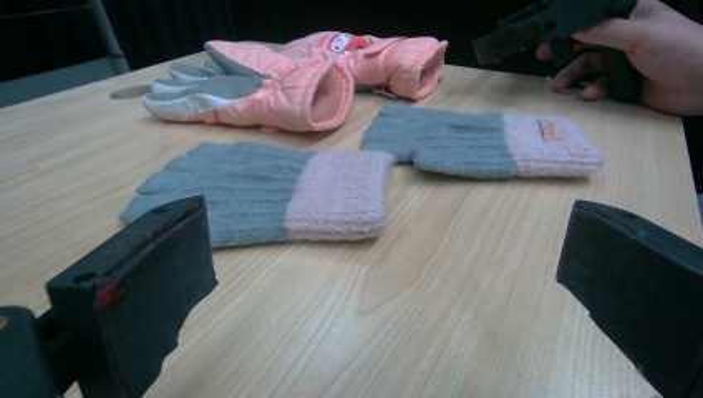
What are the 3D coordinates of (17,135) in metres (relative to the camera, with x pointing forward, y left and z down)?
(0.329, 0.308, -0.059)

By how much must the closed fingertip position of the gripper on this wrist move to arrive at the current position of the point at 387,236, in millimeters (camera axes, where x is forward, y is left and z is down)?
(83, -10, 13)

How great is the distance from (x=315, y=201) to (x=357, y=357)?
0.085 m

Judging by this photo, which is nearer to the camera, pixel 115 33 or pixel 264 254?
pixel 264 254

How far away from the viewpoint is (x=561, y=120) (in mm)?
262

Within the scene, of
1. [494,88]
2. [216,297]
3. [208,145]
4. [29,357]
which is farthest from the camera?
[494,88]

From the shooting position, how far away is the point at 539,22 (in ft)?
0.969

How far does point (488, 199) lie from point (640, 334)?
15.4cm

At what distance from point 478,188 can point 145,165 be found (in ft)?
0.797

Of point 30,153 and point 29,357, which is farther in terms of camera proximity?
point 30,153

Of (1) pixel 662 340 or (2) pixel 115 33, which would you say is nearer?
(1) pixel 662 340

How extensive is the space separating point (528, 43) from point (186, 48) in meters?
1.505

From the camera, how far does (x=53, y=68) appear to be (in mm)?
1321

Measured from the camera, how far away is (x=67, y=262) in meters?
0.188

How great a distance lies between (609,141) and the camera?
0.908 feet

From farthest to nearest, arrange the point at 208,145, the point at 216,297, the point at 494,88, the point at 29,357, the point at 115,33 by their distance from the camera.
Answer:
the point at 115,33 > the point at 494,88 > the point at 208,145 > the point at 216,297 > the point at 29,357

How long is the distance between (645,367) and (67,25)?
1780 mm

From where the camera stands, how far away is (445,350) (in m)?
0.140

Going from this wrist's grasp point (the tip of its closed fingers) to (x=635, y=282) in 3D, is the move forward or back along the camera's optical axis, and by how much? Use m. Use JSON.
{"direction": "back", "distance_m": 0.042}

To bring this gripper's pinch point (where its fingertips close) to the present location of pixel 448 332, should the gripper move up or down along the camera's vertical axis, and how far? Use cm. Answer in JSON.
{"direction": "down", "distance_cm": 4.7}

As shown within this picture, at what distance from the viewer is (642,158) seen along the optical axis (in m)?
0.254

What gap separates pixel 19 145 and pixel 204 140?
16.5 cm

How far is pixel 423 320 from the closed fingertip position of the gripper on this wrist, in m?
0.062

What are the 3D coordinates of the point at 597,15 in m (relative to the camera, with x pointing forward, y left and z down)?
(0.284, -0.196, -0.146)

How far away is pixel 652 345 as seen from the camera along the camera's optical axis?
0.227 ft

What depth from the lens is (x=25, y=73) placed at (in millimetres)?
1253

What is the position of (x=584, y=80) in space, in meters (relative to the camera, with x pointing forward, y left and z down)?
(0.363, -0.237, -0.121)
